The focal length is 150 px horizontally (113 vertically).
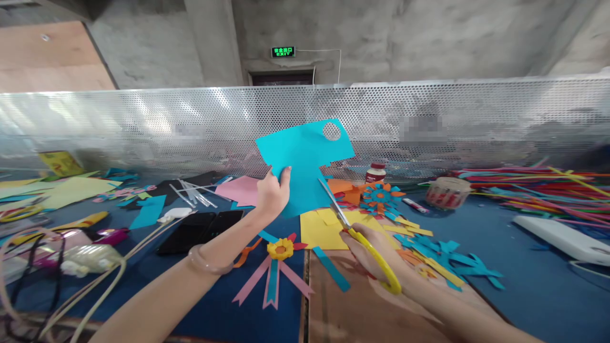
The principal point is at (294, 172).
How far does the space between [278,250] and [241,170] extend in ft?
1.946

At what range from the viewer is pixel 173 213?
42.1 centimetres

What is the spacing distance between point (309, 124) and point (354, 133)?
0.389 m

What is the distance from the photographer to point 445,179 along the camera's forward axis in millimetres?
469

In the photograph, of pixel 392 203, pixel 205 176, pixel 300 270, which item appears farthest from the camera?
pixel 205 176

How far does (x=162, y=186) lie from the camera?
25.41 inches

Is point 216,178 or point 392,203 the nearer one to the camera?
point 392,203

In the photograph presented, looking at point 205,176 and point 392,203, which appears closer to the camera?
point 392,203

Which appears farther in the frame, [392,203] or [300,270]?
[392,203]

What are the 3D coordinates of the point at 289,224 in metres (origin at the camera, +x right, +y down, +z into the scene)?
(-0.014, 0.182, 0.392)

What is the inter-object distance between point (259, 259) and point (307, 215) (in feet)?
0.600

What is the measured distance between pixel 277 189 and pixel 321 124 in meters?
0.188

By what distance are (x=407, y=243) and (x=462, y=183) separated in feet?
1.025

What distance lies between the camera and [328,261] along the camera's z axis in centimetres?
29.3

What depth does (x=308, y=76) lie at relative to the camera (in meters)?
2.168

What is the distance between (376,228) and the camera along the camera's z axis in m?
0.384

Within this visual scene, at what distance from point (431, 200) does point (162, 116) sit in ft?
5.031

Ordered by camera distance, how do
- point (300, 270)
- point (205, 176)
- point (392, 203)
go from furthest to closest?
point (205, 176) > point (392, 203) > point (300, 270)

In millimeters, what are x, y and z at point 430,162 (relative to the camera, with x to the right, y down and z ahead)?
(693, -65, 766)

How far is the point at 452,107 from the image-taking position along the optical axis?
522 millimetres

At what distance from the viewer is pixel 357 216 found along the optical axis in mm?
437

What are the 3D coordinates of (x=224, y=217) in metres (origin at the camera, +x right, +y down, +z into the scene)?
(-0.196, 0.170, 0.418)

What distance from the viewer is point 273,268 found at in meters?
0.274
